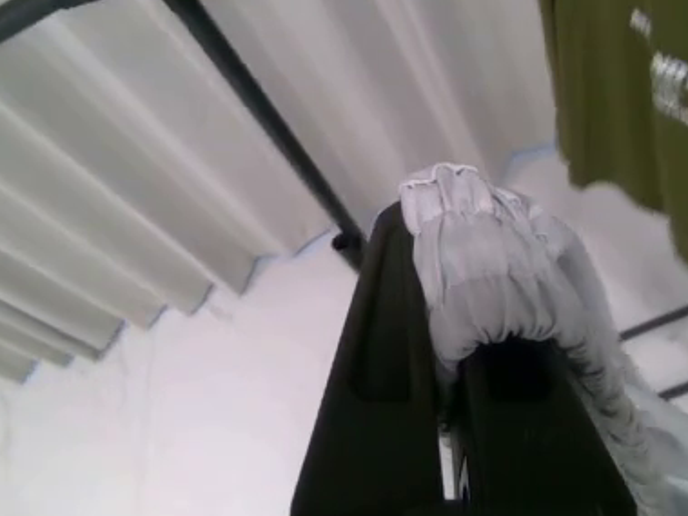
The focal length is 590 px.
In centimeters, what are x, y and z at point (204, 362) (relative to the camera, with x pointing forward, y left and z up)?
(170.2, 39.2, -29.5)

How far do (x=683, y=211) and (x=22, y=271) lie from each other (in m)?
1.515

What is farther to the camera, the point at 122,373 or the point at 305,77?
the point at 122,373

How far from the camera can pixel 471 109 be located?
4.352ft

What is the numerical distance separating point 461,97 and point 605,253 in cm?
48.3

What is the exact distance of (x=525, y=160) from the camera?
1.546 m

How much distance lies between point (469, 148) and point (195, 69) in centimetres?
66.7

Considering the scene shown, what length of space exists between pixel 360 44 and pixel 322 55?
3.35 inches

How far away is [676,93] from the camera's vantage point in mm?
583

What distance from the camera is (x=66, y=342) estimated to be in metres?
1.804

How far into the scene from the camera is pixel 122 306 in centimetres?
175.3

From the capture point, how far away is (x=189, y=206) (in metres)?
1.544

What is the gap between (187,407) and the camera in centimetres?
164.8

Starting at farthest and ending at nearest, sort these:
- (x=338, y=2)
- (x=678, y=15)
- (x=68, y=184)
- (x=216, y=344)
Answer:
1. (x=216, y=344)
2. (x=68, y=184)
3. (x=338, y=2)
4. (x=678, y=15)

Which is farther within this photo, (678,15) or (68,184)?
(68,184)

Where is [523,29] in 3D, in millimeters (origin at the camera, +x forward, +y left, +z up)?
(1229, -389, 492)

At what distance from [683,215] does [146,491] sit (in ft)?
4.715

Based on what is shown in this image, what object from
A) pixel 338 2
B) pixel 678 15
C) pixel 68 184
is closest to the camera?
pixel 678 15

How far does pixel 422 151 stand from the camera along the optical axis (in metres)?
1.504

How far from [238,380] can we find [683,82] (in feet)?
4.344

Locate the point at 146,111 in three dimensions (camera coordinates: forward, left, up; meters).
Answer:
(1.279, 0.425, 0.316)

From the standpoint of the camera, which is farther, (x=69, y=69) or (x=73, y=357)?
(x=73, y=357)

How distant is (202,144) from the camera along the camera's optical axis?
1382 millimetres
